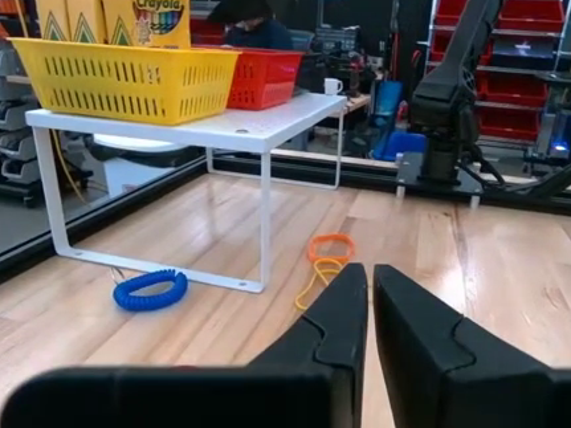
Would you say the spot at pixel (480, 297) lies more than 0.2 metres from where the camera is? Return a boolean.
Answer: true
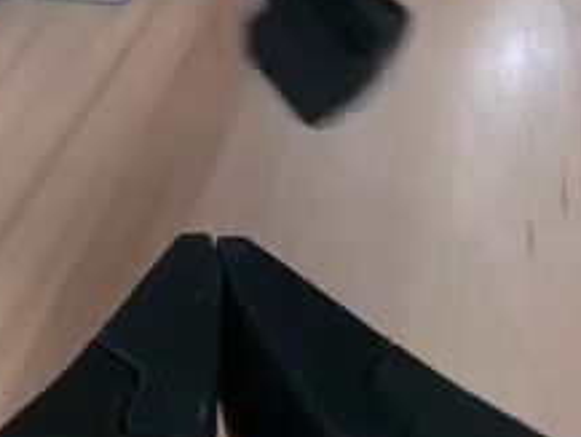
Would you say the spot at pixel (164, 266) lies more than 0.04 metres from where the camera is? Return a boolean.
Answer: true
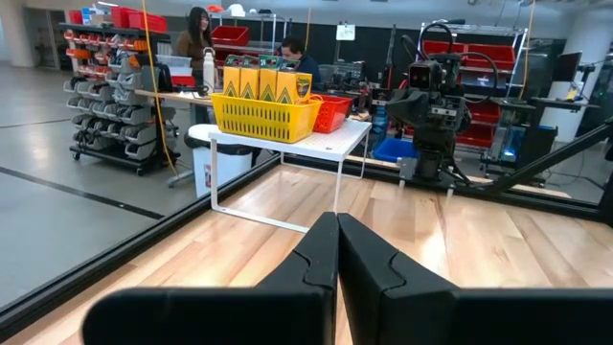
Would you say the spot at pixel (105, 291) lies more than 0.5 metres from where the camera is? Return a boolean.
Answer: false
